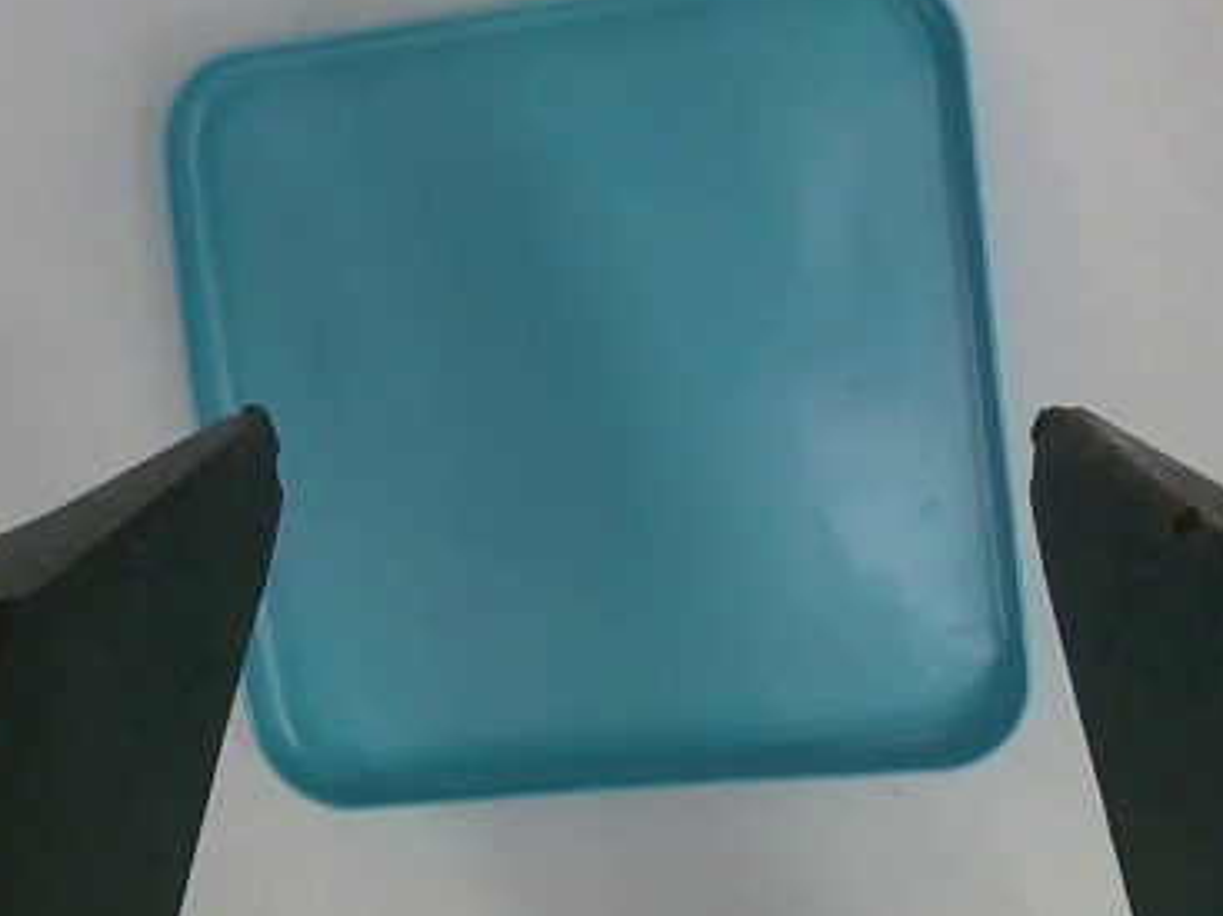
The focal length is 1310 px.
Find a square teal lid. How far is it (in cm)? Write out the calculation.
Location: (598, 291)
Opposite edges: (554, 5), (635, 780)
Size in the image = √((635 - 554)² + (780 - 5)²) = 779 px
Physical size ≈ 18.9 cm
Depth = focal length · physical size / size in the image = 1310 · 18.9 / 779 = 31.8 cm
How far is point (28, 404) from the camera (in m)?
0.33
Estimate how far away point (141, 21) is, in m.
0.31
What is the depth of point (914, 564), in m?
0.31
